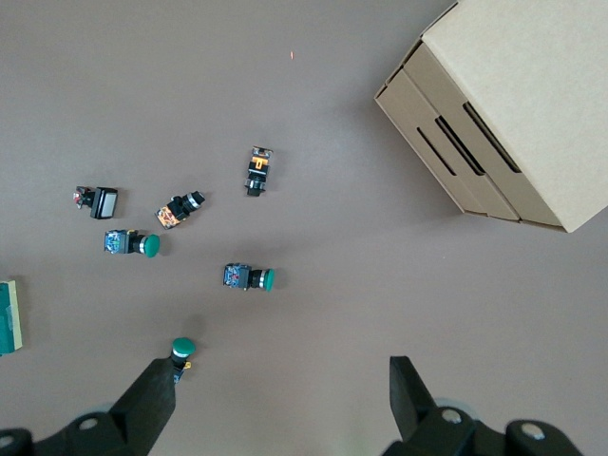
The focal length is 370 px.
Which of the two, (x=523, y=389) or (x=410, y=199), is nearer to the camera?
(x=410, y=199)

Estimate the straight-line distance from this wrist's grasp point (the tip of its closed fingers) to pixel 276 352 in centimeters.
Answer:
50.4

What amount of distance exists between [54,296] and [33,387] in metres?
0.173

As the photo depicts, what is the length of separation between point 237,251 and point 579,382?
2.112 ft

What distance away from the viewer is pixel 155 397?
0.131 metres

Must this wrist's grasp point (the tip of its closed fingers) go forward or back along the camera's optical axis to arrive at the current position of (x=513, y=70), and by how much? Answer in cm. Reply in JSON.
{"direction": "forward", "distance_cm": 17.7}

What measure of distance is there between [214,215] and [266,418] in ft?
1.230

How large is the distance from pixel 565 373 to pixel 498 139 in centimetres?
52.8

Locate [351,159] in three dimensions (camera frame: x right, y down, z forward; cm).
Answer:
(7.4, -11.5, 60.0)

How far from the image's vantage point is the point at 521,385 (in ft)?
2.125

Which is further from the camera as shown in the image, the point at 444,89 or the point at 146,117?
the point at 146,117

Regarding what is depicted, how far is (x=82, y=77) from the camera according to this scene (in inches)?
22.95

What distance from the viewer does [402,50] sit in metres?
0.578

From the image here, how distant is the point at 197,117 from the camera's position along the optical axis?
591 mm

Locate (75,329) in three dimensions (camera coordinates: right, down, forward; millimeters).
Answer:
(-402, 174, 635)

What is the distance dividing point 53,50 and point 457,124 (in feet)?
2.025

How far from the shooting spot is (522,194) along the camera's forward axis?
0.388 m

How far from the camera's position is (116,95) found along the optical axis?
23.10 inches

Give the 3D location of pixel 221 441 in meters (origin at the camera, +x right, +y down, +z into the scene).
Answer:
(-0.153, 0.384, 0.661)

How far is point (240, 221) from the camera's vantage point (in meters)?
0.613

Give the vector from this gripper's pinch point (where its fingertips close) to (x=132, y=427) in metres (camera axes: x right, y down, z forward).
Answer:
(-0.044, 0.003, -0.049)

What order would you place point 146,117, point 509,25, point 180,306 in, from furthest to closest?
point 180,306 > point 146,117 > point 509,25

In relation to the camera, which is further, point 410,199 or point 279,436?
point 279,436

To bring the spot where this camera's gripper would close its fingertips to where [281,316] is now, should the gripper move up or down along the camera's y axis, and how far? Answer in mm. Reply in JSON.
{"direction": "down", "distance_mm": 90}

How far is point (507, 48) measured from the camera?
13.35 inches

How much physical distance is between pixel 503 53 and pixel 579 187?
0.150 m

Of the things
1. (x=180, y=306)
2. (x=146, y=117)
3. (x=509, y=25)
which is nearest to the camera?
(x=509, y=25)
